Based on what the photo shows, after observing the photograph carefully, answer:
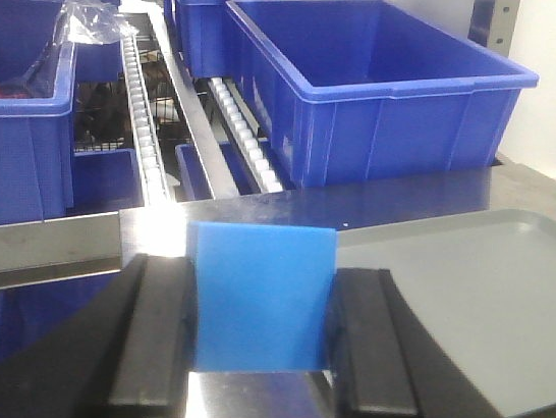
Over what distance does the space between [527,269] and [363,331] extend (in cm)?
50.3

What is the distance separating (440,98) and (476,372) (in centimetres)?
39.1

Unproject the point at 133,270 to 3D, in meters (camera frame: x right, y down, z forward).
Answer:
(-0.032, 0.014, 0.110)

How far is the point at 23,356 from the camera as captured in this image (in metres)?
0.08

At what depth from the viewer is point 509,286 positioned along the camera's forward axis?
1.667 feet

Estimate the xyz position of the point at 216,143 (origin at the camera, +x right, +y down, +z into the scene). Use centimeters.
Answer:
(-9.8, -10.4, 78.4)

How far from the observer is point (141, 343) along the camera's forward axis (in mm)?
89

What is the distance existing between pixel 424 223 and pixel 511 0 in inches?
18.75

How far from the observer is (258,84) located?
85.9cm

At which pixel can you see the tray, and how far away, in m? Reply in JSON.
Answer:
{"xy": [478, 304], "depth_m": 0.484}

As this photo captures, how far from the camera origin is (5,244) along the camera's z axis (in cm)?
59.2

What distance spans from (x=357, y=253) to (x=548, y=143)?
79.1cm

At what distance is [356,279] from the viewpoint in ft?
0.37

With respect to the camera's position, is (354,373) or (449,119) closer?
(354,373)

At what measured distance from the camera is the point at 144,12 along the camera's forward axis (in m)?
1.40

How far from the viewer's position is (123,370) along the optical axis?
0.275ft

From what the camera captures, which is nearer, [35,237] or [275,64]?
[35,237]

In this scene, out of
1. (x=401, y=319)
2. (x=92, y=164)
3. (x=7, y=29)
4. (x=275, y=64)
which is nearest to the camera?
(x=401, y=319)

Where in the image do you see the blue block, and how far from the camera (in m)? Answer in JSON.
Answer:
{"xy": [262, 295], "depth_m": 0.118}
